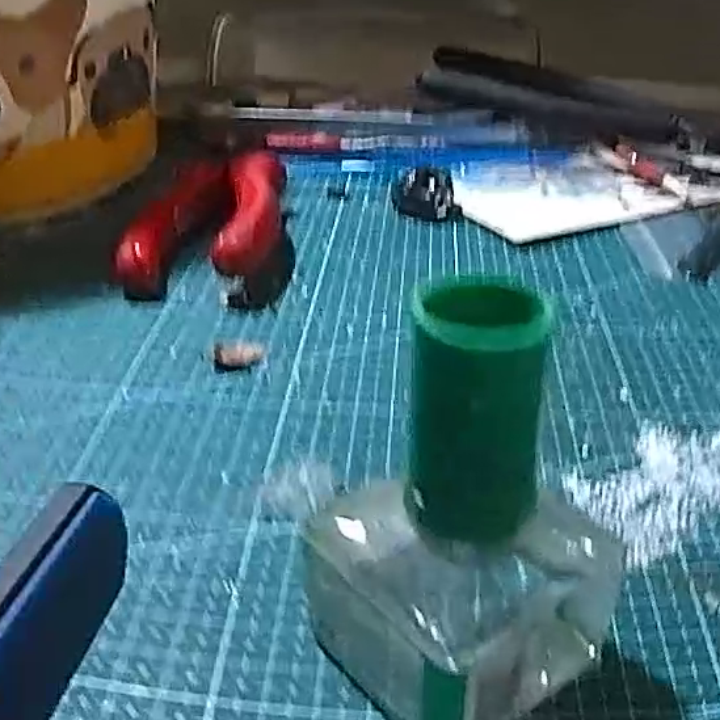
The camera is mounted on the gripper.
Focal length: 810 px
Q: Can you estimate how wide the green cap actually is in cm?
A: 1.8 centimetres
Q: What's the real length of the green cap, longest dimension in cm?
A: 4.2 centimetres
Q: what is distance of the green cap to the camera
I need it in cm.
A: 11.0 centimetres
